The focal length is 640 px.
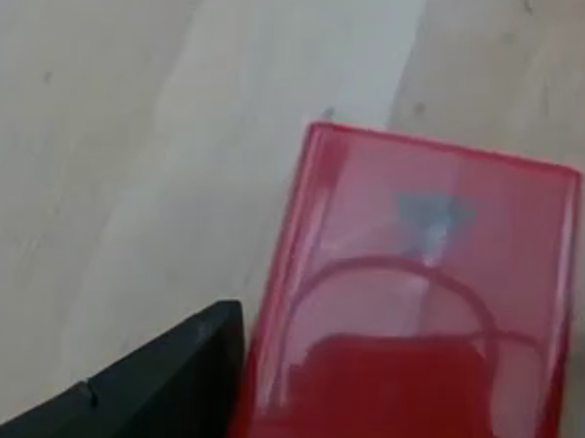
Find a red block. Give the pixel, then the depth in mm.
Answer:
(409, 321), 84 mm

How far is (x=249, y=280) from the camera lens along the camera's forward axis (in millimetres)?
119

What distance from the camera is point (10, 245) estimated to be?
0.126 metres

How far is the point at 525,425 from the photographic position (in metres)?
0.079

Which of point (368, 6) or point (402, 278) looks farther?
point (368, 6)

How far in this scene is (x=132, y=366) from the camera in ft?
0.268

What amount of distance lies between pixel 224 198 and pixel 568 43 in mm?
78

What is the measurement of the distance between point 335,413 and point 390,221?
0.089ft

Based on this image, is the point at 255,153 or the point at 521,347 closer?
the point at 521,347

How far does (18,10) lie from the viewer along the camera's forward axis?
5.63 inches

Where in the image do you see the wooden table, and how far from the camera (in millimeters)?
[20,85], 137 millimeters

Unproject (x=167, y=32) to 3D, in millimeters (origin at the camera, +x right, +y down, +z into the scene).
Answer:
(-26, -40, 137)

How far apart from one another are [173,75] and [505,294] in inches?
3.28

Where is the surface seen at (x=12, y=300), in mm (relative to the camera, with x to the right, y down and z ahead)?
(-51, 15, 123)

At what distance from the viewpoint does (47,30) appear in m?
0.141

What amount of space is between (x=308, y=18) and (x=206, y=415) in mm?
85

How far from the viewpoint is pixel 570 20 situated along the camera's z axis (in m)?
0.128

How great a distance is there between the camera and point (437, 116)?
12.5 cm
